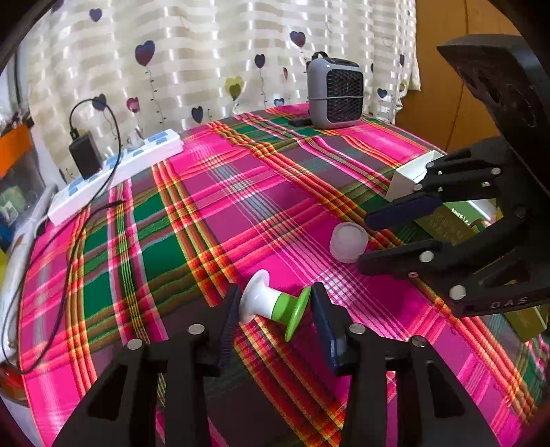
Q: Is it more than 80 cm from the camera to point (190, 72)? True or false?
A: False.
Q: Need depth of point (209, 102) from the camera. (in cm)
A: 46.5 cm from the camera.
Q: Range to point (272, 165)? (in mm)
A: Roughly 245 mm.
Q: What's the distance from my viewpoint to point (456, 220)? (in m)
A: That's 0.131 m.
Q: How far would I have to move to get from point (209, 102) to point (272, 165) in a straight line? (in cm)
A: Approximately 38.5 cm.
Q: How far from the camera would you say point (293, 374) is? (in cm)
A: Roughly 10.0 cm.
